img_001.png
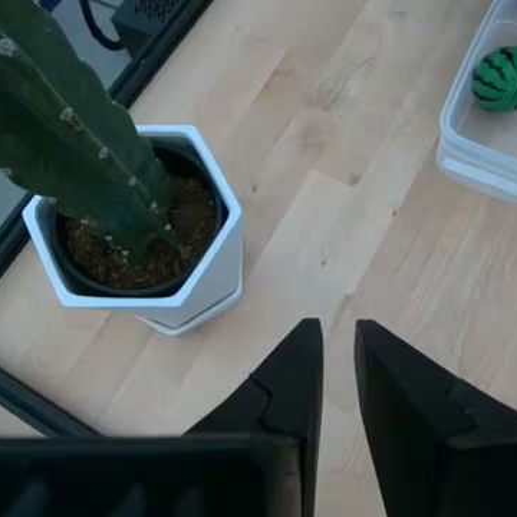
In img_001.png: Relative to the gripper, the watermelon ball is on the right.
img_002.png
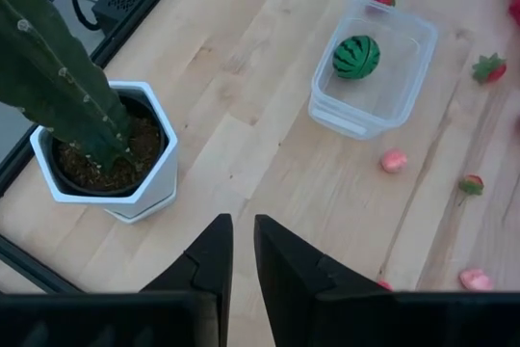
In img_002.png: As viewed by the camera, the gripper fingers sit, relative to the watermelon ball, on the left.
